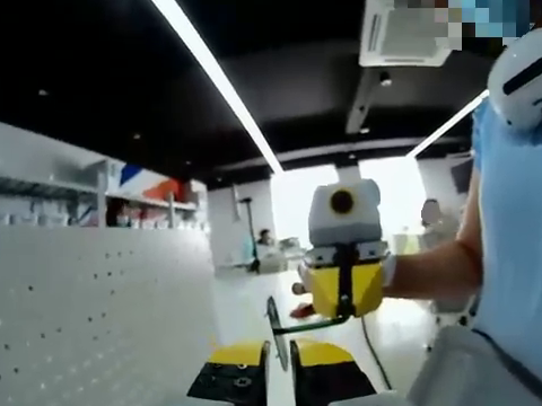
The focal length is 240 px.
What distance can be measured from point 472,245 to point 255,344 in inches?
14.68

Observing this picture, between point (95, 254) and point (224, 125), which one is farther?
point (224, 125)

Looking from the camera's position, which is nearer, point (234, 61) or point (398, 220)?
point (234, 61)

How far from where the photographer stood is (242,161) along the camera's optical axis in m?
5.08

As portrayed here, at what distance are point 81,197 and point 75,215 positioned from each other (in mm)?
256

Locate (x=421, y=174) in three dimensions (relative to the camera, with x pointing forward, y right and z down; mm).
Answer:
(4917, 3584, -769)

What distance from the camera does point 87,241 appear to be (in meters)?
0.24

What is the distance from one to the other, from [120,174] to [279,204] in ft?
11.73

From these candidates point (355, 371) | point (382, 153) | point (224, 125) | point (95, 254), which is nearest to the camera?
point (355, 371)

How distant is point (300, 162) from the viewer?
18.430ft

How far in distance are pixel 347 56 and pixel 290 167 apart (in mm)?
3526

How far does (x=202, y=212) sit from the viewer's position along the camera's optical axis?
201.88 inches

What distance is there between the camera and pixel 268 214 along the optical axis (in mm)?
5437

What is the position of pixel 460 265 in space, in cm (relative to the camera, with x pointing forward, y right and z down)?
(26.6, 28.2, 8.5)

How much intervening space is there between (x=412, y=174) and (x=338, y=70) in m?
3.60

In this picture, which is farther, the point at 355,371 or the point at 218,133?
the point at 218,133

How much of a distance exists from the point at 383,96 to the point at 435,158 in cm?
309.2

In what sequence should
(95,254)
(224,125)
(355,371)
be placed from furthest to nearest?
(224,125), (95,254), (355,371)

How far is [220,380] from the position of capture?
0.218 feet

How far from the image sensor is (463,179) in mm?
2184

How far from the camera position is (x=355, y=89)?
9.896 ft

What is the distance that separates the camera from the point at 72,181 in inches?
87.75

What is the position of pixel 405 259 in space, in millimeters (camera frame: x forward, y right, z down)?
(273, 177, 71)
